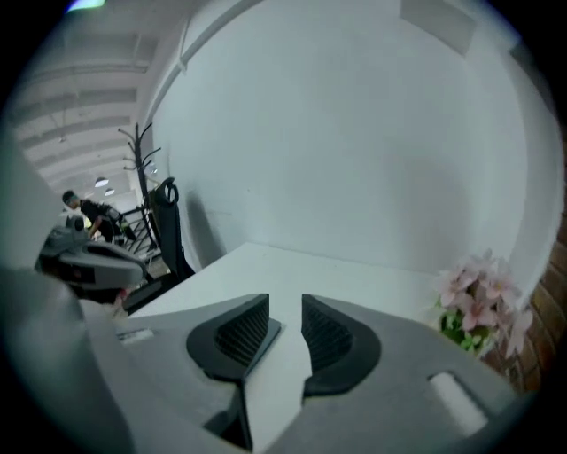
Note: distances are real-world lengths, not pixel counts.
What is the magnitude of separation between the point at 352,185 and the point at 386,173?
0.353 feet

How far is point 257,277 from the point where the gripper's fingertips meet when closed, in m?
0.342

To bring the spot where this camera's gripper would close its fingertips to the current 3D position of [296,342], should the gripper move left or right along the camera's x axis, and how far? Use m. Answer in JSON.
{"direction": "right", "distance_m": 0.029}

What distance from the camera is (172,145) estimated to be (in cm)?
85.6

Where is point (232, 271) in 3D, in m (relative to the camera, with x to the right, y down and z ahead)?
(-0.189, 0.166, 0.450)

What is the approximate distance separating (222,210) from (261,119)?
50.6 cm

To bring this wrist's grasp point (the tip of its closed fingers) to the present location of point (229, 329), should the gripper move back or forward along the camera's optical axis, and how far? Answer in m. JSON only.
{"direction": "back", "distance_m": 0.053}

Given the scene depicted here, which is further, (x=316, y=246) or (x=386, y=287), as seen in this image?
(x=316, y=246)

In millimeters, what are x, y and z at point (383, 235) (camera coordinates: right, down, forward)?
(309, 31, 368)

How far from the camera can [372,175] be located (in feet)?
1.101

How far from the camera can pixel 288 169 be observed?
0.459 metres

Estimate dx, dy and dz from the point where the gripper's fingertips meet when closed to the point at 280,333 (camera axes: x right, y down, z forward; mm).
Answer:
(-3, 173, 130)

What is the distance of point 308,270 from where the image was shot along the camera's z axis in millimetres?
431

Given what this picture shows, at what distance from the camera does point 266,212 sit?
0.568m

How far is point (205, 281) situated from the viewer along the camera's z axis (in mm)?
400

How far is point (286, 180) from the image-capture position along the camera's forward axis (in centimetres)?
47.6

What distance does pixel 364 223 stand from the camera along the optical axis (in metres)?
0.389

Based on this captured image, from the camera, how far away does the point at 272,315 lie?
28.2 centimetres

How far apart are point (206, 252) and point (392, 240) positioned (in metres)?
1.202

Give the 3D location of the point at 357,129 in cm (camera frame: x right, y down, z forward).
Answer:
(20.9, -28.0, 31.1)

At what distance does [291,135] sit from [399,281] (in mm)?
585

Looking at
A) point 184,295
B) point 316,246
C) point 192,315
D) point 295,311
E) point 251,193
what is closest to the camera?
point 192,315

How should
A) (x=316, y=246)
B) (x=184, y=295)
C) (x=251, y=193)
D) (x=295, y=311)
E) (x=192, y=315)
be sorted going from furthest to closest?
(x=251, y=193)
(x=316, y=246)
(x=184, y=295)
(x=295, y=311)
(x=192, y=315)

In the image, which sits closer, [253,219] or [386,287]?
[386,287]

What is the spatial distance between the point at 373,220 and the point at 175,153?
54.95 inches

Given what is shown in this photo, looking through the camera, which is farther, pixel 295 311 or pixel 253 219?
pixel 253 219

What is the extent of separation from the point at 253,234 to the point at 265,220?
0.379 ft
